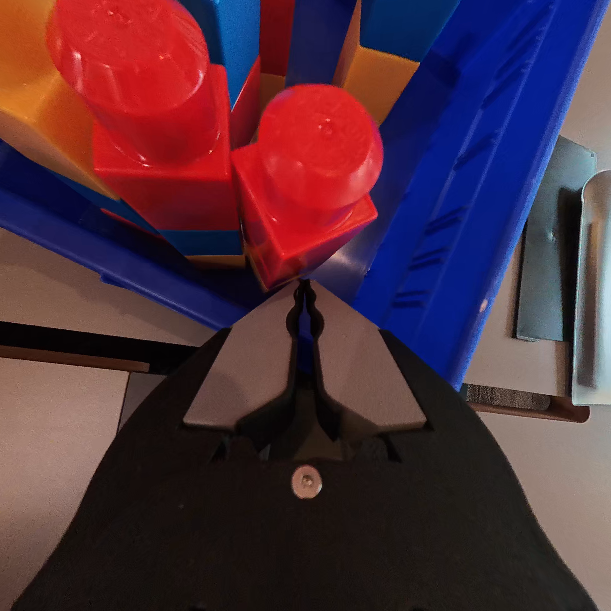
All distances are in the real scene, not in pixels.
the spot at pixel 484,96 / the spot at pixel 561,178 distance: 14.0 cm
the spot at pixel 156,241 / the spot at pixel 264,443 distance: 15.3 cm
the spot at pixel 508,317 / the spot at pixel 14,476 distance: 35.9 cm
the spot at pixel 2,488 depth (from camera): 14.7 cm
